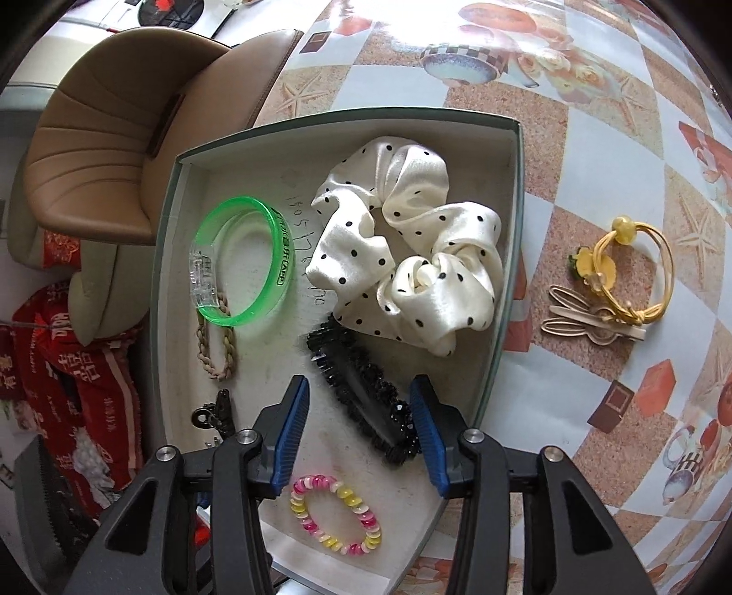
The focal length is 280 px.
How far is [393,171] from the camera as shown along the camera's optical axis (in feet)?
0.318

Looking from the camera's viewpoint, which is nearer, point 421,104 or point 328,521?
point 421,104

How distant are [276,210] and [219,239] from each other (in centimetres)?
5.1

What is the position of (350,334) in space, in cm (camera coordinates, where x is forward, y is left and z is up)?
(13.4, 0.4, -1.0)

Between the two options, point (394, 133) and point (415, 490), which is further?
point (415, 490)

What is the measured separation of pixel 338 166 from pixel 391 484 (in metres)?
0.167

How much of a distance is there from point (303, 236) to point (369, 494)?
0.150 meters

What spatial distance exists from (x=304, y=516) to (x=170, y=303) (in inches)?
7.13

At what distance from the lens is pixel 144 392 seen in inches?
51.15

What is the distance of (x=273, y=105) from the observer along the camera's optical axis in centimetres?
15.3

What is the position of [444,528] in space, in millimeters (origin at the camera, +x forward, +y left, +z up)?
(128, -52, -130)

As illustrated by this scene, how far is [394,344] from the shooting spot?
0.421 ft

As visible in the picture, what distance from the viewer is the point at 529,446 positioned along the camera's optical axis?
10.9 cm

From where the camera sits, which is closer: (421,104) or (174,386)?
(421,104)

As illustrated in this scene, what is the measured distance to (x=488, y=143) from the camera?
86 mm

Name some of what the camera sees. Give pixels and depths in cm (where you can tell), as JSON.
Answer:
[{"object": "yellow hair tie", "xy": [632, 270]}, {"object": "beige hairpin", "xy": [590, 321], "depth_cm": 9.4}, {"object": "green bangle", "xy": [243, 266]}, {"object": "pink-yellow bead bracelet", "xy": [336, 515]}, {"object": "shallow tray", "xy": [508, 293], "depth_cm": 8.2}, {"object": "black beaded hair clip", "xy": [362, 389], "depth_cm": 12.8}]

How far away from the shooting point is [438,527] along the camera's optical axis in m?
0.130

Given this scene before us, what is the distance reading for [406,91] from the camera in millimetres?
118
